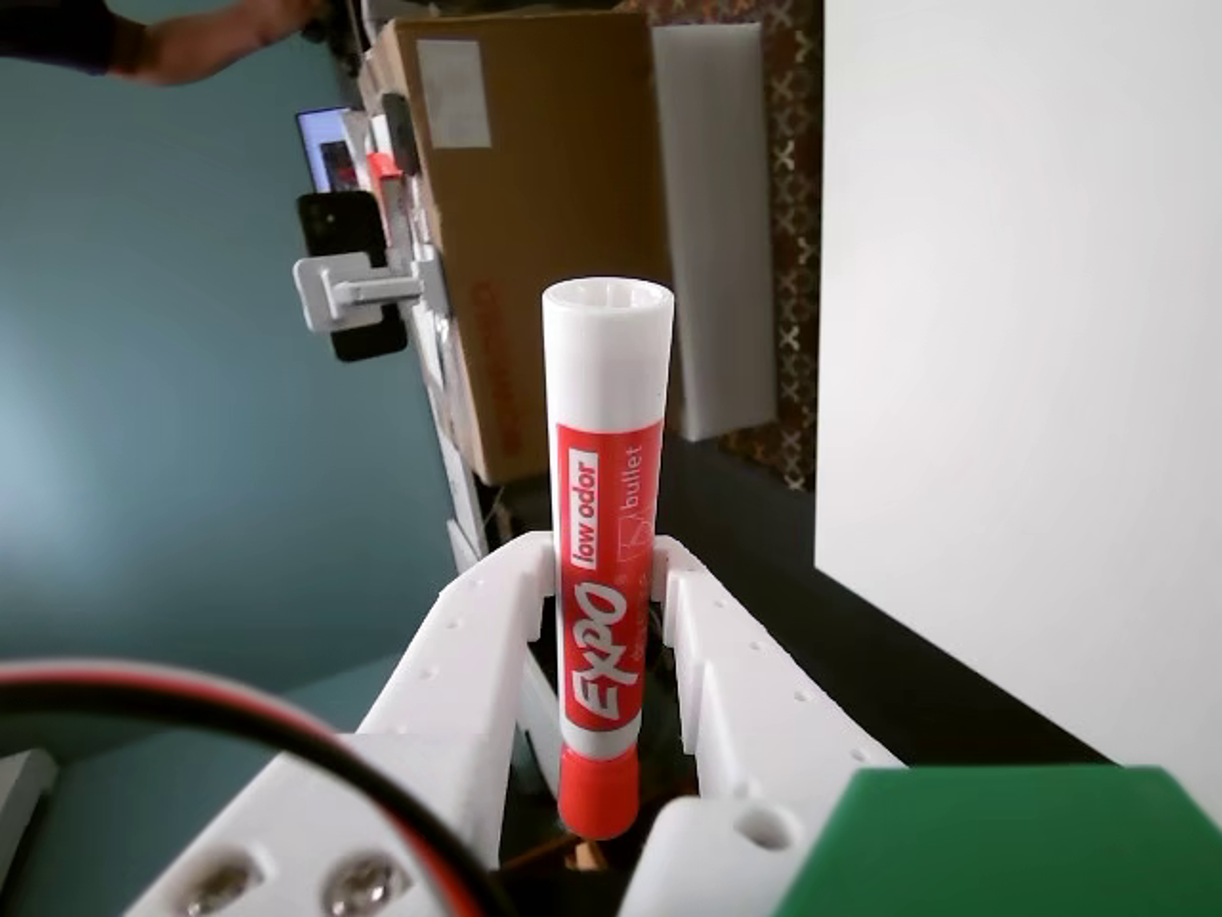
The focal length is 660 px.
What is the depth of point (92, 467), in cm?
277.5
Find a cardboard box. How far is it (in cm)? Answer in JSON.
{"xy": [531, 106], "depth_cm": 62.8}
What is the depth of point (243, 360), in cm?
289.9
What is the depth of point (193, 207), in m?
2.687
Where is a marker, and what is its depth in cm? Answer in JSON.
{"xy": [604, 715], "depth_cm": 15.5}
